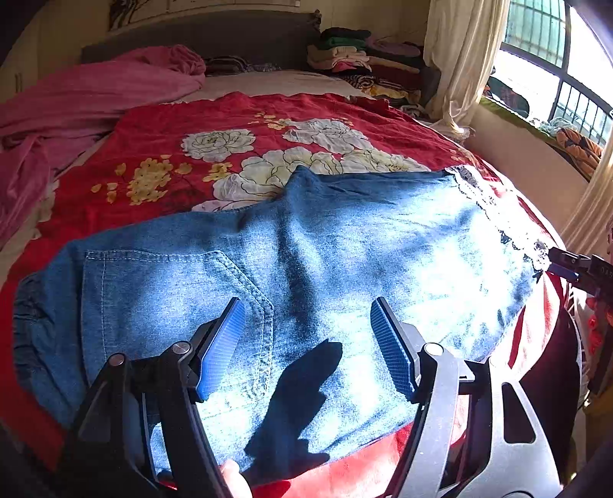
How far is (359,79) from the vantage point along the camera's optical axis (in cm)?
132.8

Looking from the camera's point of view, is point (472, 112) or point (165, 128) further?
point (472, 112)

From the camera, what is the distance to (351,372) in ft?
0.383

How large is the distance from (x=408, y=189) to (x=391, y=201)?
41mm

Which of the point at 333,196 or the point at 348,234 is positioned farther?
the point at 333,196

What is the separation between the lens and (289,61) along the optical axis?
155.3 cm

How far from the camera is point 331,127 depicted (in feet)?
1.294

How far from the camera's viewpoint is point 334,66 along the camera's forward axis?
1336 millimetres

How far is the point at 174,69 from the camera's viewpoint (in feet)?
2.206

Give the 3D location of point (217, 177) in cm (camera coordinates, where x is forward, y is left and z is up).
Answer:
(24.1, 9.7, 7.3)

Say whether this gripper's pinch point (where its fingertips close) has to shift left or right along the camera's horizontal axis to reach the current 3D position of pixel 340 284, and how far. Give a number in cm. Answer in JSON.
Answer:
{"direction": "right", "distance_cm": 2.3}

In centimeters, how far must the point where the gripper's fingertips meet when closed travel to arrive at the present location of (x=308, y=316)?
1.0

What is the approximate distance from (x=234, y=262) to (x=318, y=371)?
86 millimetres

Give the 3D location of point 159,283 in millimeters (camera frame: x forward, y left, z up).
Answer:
(126, 91, -24)

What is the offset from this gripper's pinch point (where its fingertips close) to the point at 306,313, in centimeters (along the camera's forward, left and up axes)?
(0.6, -0.1, -0.6)

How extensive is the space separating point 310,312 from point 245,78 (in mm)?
1398

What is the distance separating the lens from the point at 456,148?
40.3cm

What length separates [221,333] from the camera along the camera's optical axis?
0.089 meters

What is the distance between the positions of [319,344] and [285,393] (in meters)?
0.035

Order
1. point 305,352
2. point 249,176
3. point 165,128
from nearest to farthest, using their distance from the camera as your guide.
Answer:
point 305,352 → point 249,176 → point 165,128

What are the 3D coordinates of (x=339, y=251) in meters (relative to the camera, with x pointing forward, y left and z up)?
(0.171, -0.025, -0.005)

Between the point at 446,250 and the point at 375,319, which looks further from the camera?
the point at 446,250

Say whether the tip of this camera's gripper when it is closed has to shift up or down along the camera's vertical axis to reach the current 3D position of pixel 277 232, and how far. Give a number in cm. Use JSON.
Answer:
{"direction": "up", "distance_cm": 4.3}

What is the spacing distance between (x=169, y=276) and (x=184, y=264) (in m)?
0.014

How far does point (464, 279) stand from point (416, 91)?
1.982 m

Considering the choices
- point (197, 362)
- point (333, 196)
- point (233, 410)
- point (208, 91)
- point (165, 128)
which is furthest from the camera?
point (208, 91)

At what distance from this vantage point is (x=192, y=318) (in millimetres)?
119
